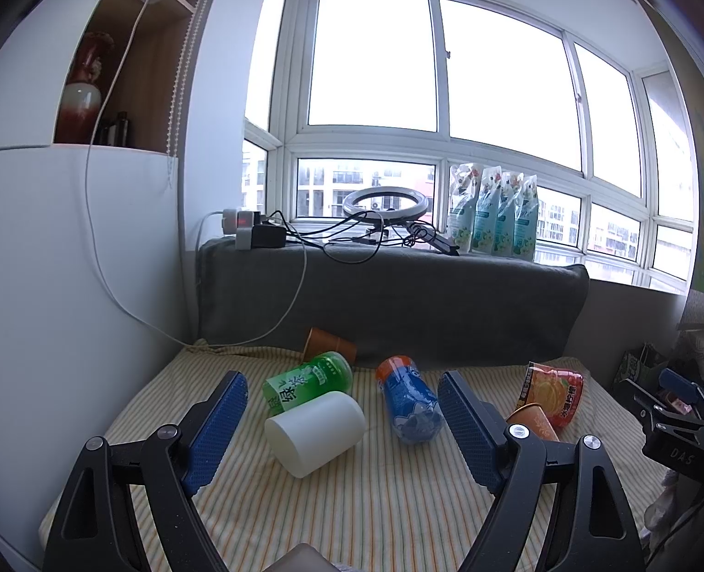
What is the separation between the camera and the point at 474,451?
0.240ft

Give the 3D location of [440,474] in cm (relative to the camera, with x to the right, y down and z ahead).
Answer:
(10.1, 20.9, 25.4)

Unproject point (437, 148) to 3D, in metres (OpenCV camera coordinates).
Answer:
(0.381, -0.612, 1.114)

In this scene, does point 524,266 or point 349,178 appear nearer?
point 524,266

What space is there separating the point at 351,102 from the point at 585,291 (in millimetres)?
1170

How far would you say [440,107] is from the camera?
1.063 m

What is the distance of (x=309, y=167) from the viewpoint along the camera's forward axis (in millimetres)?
1214

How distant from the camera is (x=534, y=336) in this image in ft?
1.651

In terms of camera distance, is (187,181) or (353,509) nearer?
(353,509)

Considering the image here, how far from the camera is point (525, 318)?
0.495m

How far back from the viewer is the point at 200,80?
0.432 metres

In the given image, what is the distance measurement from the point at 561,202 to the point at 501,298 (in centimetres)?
117.5

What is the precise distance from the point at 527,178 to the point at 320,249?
0.584m

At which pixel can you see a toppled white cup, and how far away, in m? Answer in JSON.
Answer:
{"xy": [314, 432], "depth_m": 0.246}

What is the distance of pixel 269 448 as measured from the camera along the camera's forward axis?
0.283 m

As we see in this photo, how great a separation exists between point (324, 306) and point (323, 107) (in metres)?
1.050

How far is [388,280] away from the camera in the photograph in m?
0.485

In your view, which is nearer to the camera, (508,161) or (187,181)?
(187,181)
